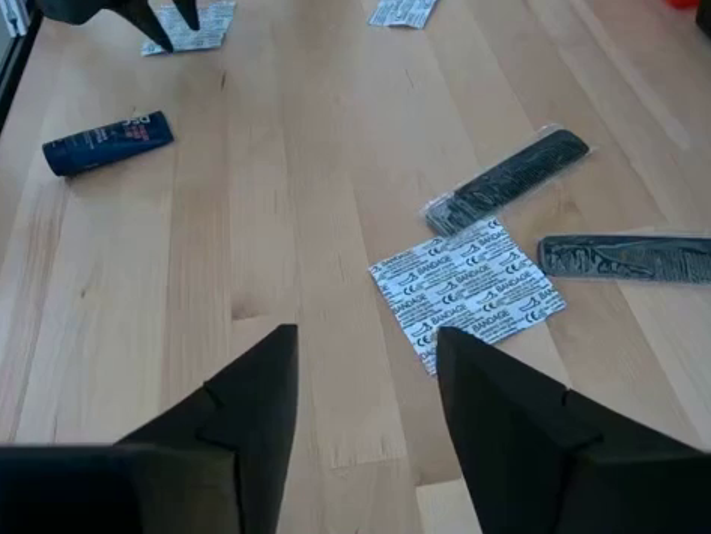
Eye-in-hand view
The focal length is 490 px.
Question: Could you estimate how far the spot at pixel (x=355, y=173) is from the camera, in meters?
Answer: About 0.367 meters.

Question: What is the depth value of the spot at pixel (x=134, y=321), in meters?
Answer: About 0.322 meters.

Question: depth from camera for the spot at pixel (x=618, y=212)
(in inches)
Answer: About 12.6 inches.

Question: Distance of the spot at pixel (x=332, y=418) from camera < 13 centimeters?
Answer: No.

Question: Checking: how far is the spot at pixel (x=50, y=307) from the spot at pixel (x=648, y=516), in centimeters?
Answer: About 38.0 centimeters.

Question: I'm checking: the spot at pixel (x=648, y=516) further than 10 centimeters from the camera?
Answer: No.

